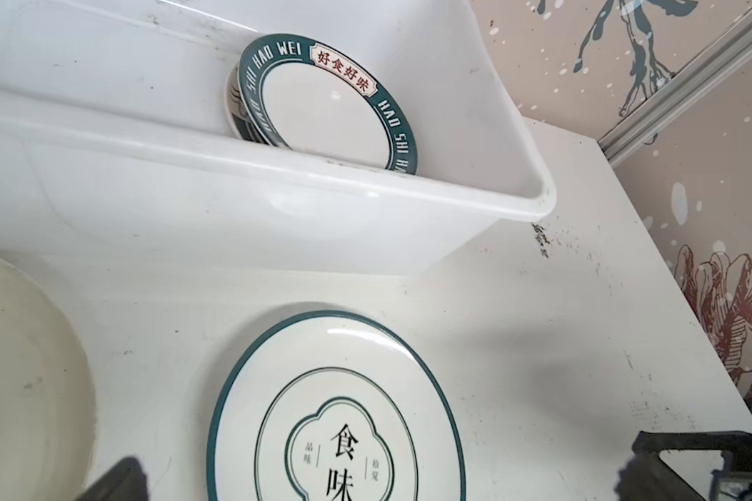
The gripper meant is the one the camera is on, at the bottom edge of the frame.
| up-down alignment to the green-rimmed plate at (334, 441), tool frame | down by 7.5 inches |
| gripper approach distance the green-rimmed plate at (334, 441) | 6.3 inches |
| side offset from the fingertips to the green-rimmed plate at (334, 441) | left by 1.1 inches |
